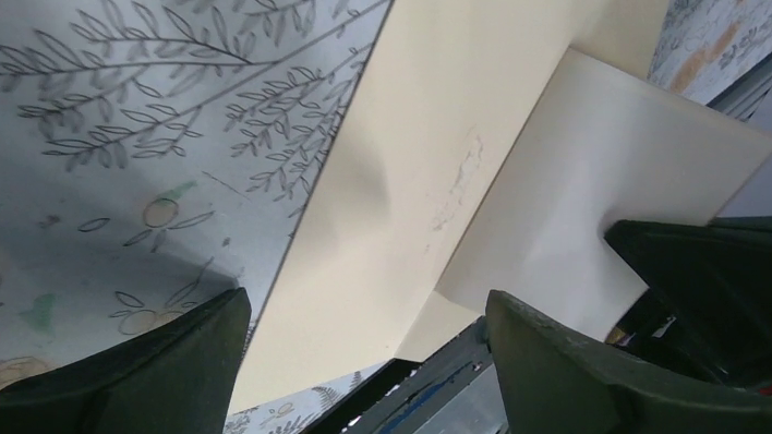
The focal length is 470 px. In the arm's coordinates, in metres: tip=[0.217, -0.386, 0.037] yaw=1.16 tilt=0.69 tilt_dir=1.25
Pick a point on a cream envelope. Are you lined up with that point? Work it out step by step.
Cream envelope: at (481, 31)
Spot straight below the gripper: (317, 253)
Gap right in the picture ≈ 0.065 m
Gap up in the picture ≈ 0.060 m
Picture right, in the arm's axes = (cos(yaw), sin(yaw)) = (cos(1.16), sin(1.16)) = (0.399, 0.917)
Picture up, in the arm's axes = (-sin(yaw), cos(yaw)) = (-0.917, 0.399)
Move = gap right × picture right + gap up × picture up = 0.065 × (0.399, 0.917) + 0.060 × (-0.917, 0.399) = (-0.029, 0.084) m
Goal = tip + move = (0.217, -0.386) + (-0.029, 0.084) = (0.188, -0.302) m
Length of the move = √((-0.029)² + 0.084²) = 0.089 m
Lined up (within 0.02 m)? 0.089 ≥ 0.02, so no
